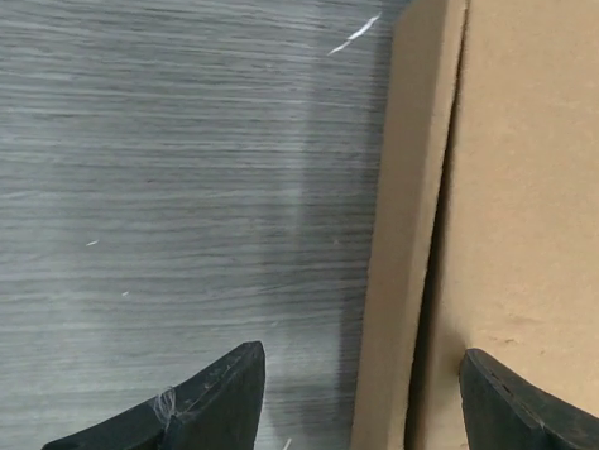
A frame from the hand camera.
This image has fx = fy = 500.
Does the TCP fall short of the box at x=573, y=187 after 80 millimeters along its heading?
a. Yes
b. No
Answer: b.
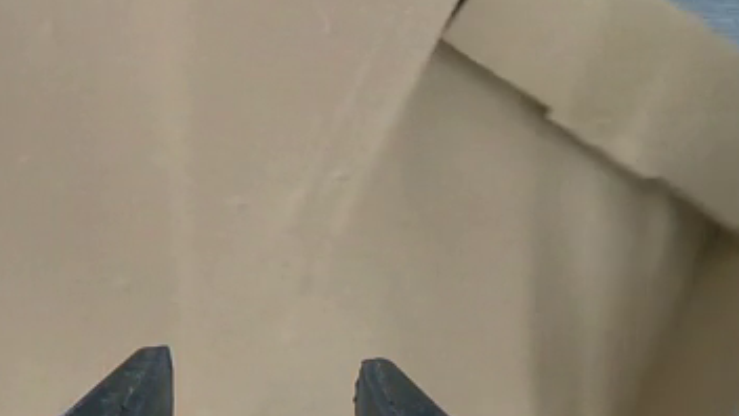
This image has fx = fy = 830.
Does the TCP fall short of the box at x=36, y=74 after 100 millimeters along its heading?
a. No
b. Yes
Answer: b.
